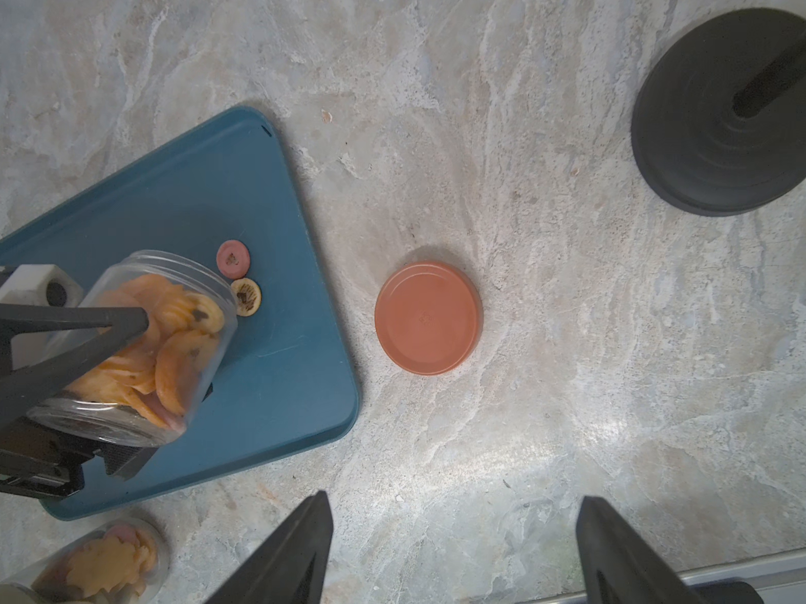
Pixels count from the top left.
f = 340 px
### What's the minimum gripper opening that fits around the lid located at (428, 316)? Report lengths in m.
0.084 metres

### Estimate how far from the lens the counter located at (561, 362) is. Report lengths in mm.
263 millimetres

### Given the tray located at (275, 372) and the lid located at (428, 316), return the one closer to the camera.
the lid

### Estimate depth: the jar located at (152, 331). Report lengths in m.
0.227 metres

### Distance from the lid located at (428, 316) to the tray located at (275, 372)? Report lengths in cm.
15.1 centimetres

